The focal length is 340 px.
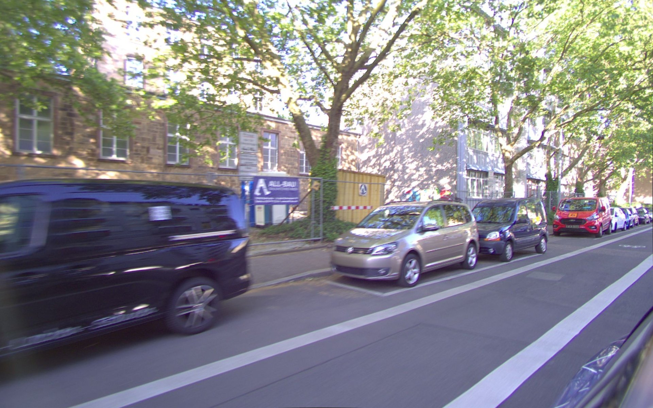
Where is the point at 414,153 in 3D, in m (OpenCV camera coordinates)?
(7.85, -3.83, 28.82)

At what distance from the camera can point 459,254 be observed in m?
7.71

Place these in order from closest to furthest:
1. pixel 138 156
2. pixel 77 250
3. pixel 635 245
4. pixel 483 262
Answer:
pixel 77 250
pixel 483 262
pixel 635 245
pixel 138 156

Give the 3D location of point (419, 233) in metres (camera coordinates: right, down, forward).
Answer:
(1.92, 0.62, 6.64)

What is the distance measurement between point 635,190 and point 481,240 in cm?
6475

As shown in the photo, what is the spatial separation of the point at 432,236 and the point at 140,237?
5274 millimetres

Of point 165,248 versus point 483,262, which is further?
point 483,262

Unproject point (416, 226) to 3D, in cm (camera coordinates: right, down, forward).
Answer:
(185, 51, 663)

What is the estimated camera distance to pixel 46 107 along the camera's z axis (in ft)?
59.3

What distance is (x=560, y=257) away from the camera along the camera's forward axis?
9643mm

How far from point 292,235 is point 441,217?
4887mm

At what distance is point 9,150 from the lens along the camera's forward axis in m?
17.0

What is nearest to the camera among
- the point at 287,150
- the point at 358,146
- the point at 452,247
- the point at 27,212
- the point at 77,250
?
the point at 27,212

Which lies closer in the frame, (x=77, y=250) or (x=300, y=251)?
(x=77, y=250)

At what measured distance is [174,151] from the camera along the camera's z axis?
2250 centimetres

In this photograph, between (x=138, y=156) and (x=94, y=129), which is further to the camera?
(x=138, y=156)

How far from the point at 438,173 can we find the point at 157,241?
2592 cm

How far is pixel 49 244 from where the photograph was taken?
3073 mm

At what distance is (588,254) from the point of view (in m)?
10.3

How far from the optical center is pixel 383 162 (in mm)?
31365

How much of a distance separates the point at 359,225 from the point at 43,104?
16817 mm

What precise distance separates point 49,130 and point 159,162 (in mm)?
5634

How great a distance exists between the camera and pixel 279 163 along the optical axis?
27.4 metres
